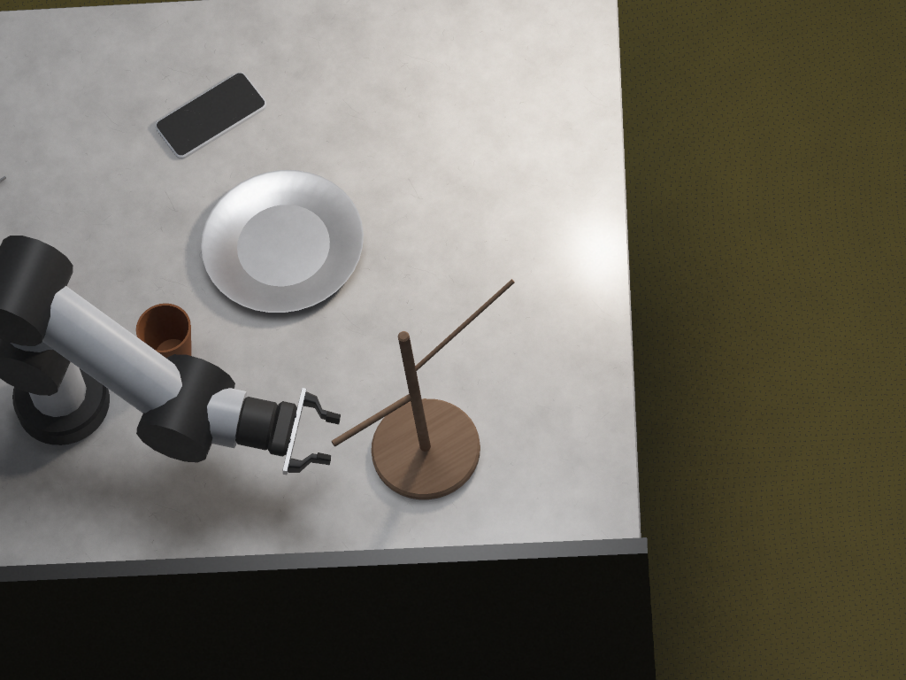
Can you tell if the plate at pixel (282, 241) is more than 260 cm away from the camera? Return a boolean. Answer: True
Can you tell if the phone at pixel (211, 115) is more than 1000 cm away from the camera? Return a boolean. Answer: False
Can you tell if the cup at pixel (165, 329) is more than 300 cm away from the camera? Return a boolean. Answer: True
